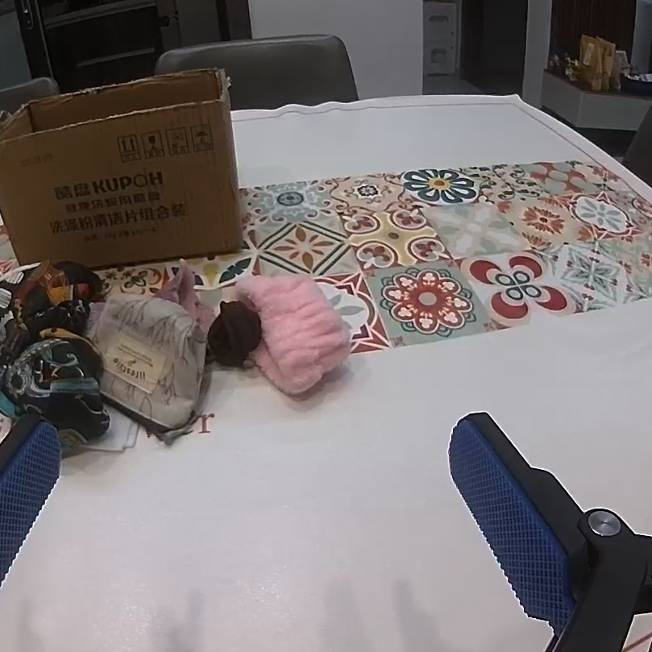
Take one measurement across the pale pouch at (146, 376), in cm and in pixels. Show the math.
Real size ≈ 8.7 cm
Edges: (146, 296), (146, 421)
Apparent size = 421 − 296 = 125 px
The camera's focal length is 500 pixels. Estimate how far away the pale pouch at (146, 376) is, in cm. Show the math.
Depth = focal length × real size ÷ apparent size = 500 × 8.7 ÷ 125 = 34.8 cm
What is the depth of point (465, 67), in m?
3.389
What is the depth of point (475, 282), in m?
0.412
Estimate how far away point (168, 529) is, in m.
0.265
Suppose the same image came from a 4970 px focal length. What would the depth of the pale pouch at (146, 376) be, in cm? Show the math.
Depth = focal length × real size ÷ apparent size = 4970 × 8.7 ÷ 125 = 345.9 cm
